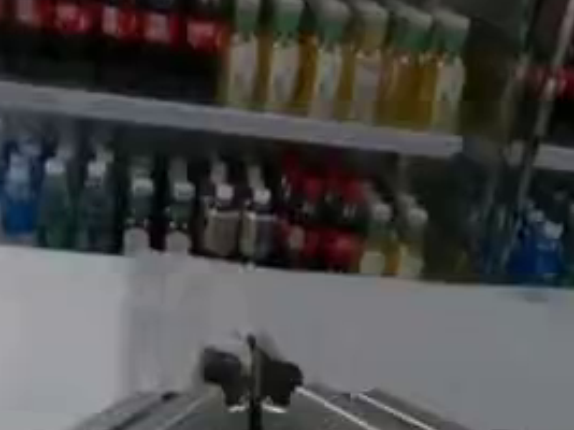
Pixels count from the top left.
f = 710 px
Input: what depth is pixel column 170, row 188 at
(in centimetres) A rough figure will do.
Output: 126 centimetres
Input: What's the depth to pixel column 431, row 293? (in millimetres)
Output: 491 millimetres
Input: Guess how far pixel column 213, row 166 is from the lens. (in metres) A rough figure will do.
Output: 1.36 metres
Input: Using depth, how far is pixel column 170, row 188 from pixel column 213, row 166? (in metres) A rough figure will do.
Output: 0.13 metres
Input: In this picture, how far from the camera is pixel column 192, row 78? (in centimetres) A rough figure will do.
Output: 120 centimetres
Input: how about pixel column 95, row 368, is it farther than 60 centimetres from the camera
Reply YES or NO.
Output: NO
